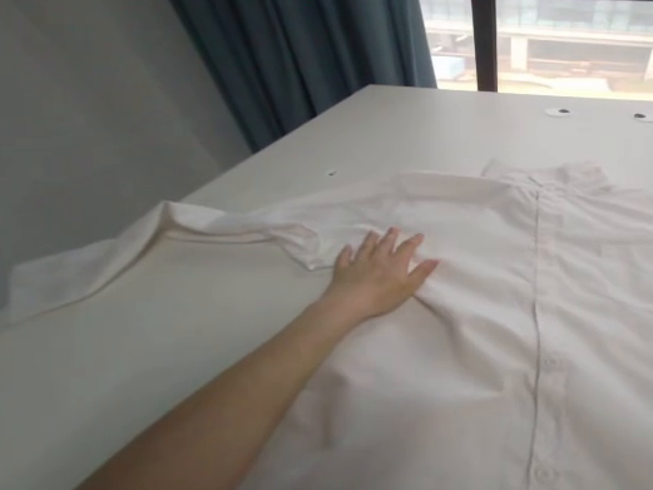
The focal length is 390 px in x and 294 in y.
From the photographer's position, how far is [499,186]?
0.518 meters

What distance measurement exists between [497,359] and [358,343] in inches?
4.88

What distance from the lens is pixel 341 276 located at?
448 mm

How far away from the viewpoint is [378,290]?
0.401m

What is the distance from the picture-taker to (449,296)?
0.400 meters

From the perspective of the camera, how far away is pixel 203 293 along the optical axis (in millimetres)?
528

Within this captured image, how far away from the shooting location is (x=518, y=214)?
46.4cm

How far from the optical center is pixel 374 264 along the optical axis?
448 mm

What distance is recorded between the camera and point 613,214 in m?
0.416

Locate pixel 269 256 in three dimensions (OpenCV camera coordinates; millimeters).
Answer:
(-57, 17, 543)

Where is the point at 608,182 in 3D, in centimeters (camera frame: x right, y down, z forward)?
(38.9, -12.3, 47.4)

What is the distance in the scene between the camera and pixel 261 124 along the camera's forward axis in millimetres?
1506

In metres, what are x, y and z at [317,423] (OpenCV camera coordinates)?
(-0.003, 0.172, 0.333)
